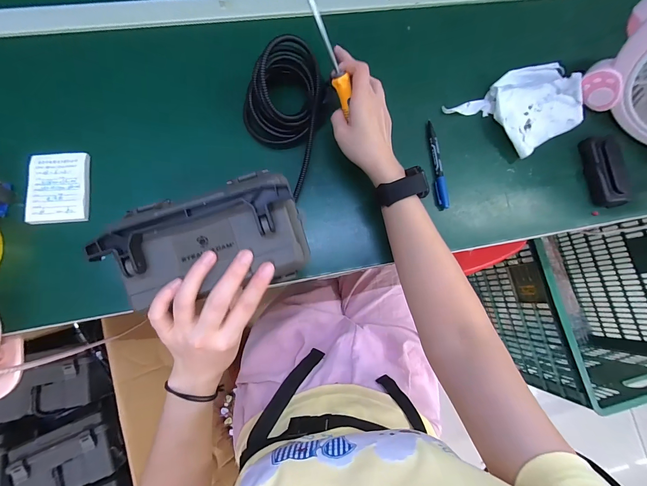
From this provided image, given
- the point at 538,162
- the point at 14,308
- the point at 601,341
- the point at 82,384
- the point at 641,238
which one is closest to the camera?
the point at 14,308

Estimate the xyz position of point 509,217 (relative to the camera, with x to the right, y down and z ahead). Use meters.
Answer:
(0.269, -0.037, 0.432)

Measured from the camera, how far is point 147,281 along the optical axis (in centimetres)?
26.9

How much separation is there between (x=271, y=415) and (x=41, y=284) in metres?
0.352

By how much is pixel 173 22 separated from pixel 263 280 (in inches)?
17.21

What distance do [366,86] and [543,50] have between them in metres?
0.366

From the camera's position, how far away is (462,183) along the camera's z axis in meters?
0.430

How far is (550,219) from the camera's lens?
17.17 inches

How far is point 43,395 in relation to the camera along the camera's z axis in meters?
0.542

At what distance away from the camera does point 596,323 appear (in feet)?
3.351

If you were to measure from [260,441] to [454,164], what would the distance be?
1.557ft

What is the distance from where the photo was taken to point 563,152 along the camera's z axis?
0.452m

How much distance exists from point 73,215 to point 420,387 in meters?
0.547

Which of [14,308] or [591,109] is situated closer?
[14,308]

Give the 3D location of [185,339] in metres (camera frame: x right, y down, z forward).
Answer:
(-0.126, 0.088, 0.271)

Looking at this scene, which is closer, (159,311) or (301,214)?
(159,311)

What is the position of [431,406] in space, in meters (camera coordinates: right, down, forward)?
(0.172, 0.260, 0.474)

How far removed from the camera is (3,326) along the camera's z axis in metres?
0.350

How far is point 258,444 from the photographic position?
0.406m

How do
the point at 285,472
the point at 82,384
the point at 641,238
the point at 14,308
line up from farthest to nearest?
1. the point at 641,238
2. the point at 82,384
3. the point at 14,308
4. the point at 285,472

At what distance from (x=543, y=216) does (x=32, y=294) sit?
0.705 m

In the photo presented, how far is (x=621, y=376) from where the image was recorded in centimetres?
86.8

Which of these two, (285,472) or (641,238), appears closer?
(285,472)
